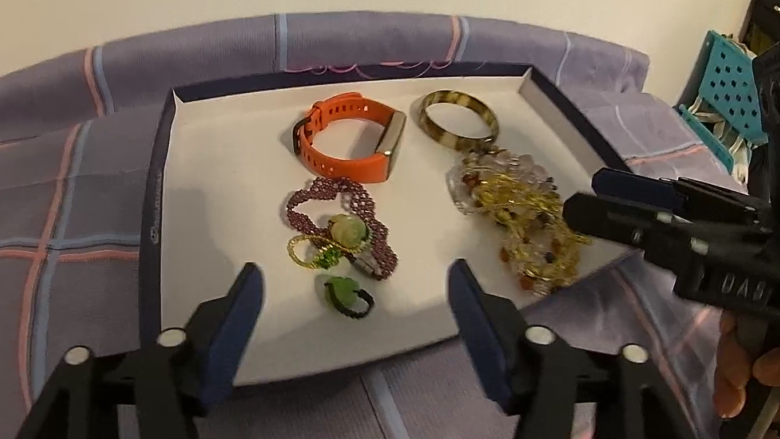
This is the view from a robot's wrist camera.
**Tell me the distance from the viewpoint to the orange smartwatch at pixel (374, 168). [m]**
0.189 metres

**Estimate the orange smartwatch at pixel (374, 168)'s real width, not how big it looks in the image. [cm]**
6.1 centimetres

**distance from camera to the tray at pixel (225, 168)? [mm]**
197 millimetres

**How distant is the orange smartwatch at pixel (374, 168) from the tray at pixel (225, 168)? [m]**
0.087 metres

